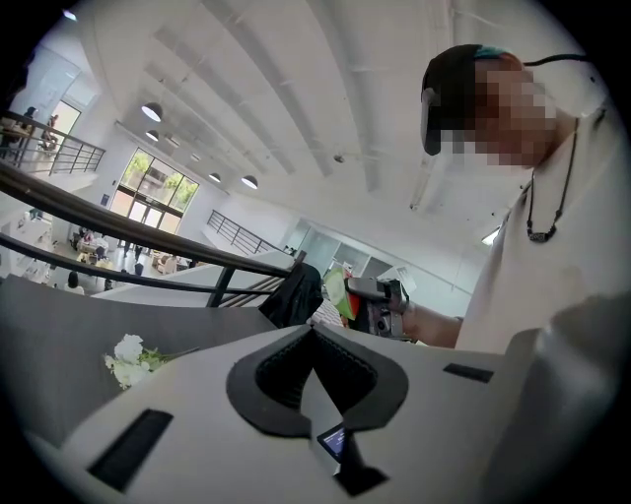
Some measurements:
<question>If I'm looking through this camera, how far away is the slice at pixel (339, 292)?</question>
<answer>23 centimeters</answer>
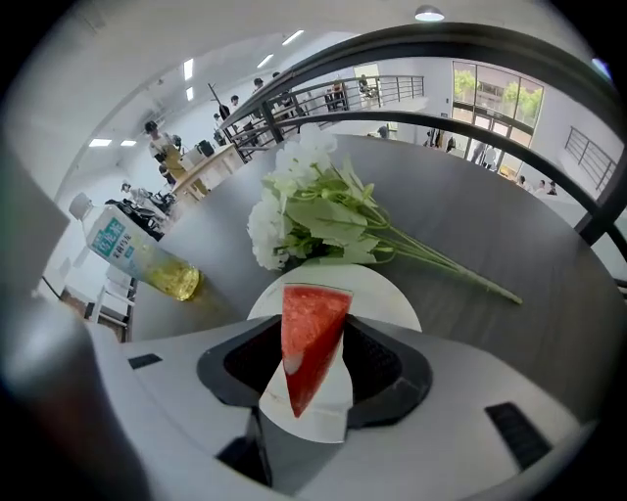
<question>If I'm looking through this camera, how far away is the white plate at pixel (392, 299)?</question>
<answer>9 centimeters</answer>
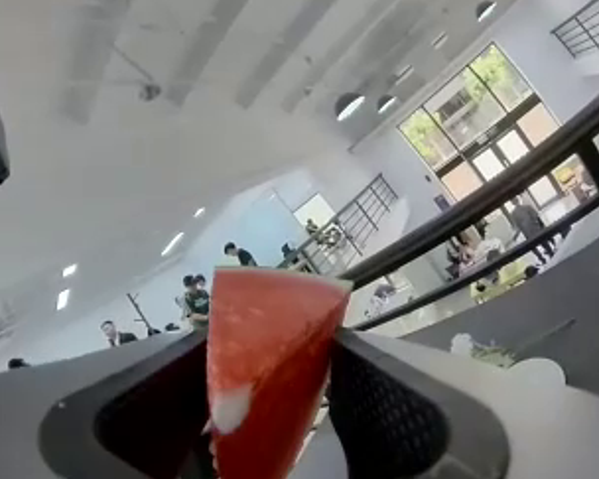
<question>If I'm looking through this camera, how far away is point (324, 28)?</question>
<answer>370 centimeters</answer>
